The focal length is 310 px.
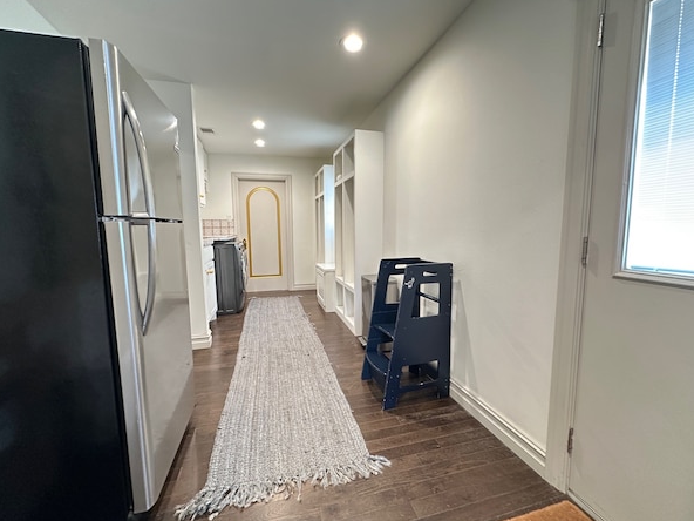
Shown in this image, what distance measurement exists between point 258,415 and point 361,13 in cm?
250

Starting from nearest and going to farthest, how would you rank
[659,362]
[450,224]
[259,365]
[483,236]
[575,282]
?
[659,362]
[575,282]
[483,236]
[450,224]
[259,365]

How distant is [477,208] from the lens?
1.80m

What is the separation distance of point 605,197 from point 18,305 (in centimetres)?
206

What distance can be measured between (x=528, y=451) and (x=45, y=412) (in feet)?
6.56

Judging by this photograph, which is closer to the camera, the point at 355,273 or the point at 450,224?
the point at 450,224

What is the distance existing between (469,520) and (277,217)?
5.05 m

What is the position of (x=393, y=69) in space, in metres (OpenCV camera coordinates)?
(0.38, -1.57, 2.51)

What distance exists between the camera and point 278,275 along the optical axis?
18.7 ft

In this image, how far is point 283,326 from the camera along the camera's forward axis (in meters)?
3.60

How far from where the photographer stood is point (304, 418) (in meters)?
1.87

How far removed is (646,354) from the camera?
1.00 metres

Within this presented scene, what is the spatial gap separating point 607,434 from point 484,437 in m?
0.69

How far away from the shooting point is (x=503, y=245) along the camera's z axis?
161 centimetres

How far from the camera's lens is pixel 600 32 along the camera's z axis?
1.10 meters

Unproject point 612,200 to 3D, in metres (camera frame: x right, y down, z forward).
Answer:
(0.96, -0.22, 1.08)

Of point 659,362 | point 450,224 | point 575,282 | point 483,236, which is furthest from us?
point 450,224

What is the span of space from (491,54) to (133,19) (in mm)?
2125

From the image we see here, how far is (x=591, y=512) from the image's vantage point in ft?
3.92

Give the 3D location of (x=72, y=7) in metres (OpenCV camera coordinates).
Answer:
(-1.58, -1.46, 1.80)

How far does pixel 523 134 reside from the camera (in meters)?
1.47

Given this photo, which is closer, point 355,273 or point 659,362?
point 659,362
